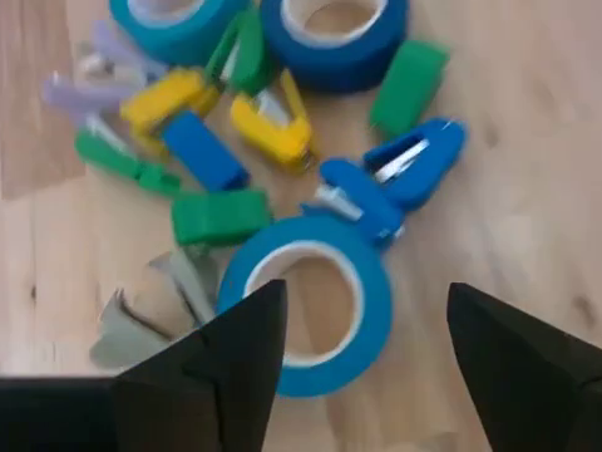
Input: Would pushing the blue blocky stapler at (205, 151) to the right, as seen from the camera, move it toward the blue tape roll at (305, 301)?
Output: Yes.
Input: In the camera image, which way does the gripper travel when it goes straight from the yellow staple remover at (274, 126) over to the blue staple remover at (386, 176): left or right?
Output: Right.
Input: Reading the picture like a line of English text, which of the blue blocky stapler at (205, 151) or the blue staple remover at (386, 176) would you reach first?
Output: The blue blocky stapler.
